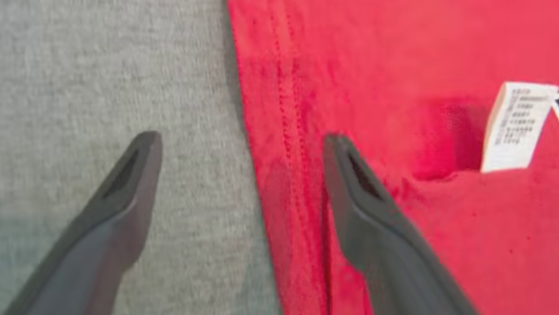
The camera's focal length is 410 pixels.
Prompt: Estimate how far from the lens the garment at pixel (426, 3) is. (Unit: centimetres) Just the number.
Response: 17.4

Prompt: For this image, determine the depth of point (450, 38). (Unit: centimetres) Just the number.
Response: 17.6

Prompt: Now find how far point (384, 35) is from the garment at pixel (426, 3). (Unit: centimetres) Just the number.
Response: 3.1

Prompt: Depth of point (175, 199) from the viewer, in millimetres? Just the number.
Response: 118

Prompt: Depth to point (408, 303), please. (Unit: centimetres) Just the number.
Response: 7.2

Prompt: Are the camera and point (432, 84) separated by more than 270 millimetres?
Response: no

